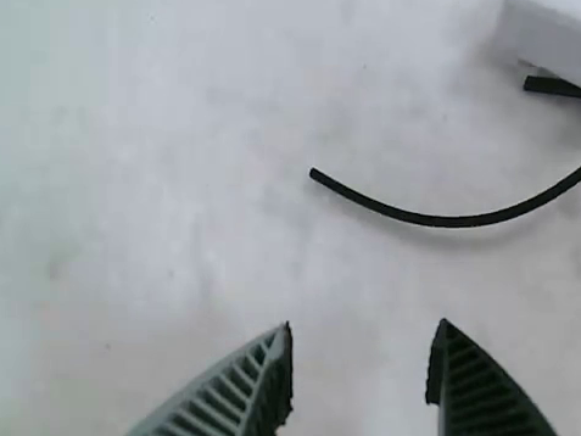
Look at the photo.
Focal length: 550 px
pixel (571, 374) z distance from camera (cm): 14.4
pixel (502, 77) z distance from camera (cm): 18.3
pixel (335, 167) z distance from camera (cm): 18.4
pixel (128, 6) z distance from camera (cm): 23.2
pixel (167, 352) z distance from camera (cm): 17.2
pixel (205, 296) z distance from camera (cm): 17.6
